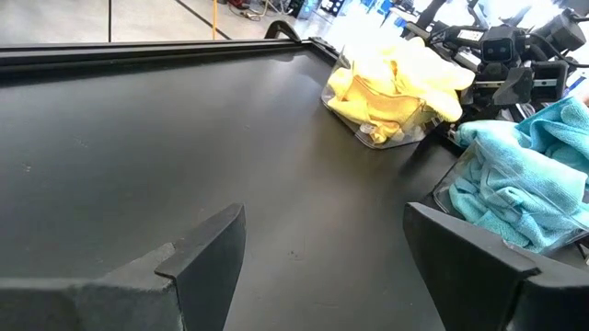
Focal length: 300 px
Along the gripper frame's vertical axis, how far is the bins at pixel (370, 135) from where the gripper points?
Shift 2.4 inches down.

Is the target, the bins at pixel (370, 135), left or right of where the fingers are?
Right.

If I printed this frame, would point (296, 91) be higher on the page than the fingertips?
Yes.

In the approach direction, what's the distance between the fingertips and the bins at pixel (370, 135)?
It's 15.3 inches.

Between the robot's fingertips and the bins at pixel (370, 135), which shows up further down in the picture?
The robot's fingertips are further down in the picture.

